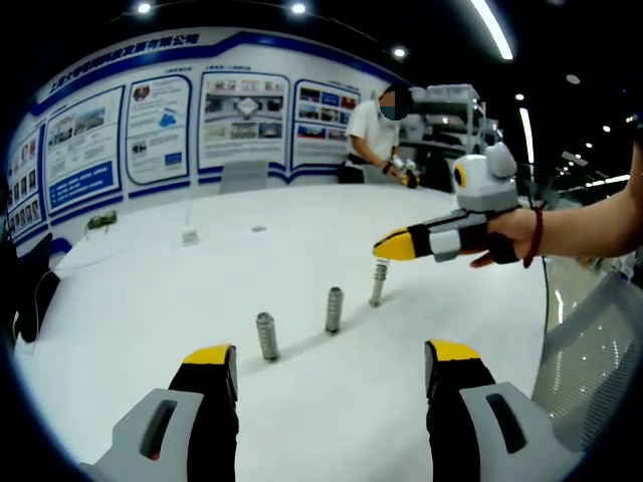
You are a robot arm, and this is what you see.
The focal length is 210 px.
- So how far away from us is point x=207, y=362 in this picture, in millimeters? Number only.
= 77
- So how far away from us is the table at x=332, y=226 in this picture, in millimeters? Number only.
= 557
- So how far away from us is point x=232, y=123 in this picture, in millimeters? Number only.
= 1709
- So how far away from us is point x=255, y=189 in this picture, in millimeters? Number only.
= 1644
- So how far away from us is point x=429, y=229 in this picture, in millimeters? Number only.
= 208
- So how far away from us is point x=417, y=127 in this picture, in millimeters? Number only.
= 2302
